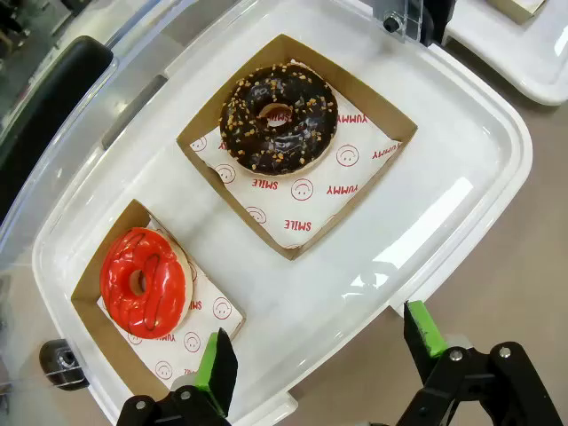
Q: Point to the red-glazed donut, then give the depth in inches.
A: (144, 282), 10 inches
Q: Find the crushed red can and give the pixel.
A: I can't answer that: there isn't a crushed red can in the photo.
